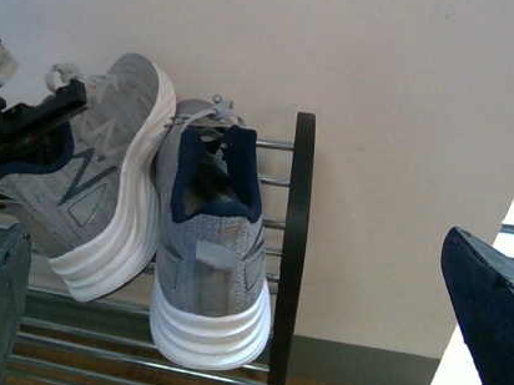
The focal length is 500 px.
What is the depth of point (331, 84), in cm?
52.9
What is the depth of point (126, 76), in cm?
40.3
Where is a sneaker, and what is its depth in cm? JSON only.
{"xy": [211, 300], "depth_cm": 31.8}
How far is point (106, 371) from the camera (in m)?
0.884
